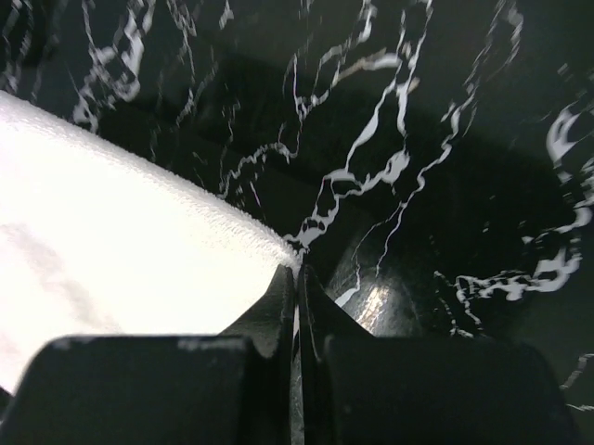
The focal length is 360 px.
point 200,202 depth (from camera) ... 6.1 inches
distance to point 136,146 minus distance to point 366,301 ... 2.0 inches
point 366,301 ↔ point 120,187 distance ... 6.3 inches
depth to point 139,100 ... 11.2 inches
range to point 531,58 ... 7.7 inches
distance from camera to point 479,308 ... 8.5 inches
distance between point 531,58 and point 479,308 ... 5.6 inches
3D distance between point 136,146 and point 200,202 ... 6.6 inches
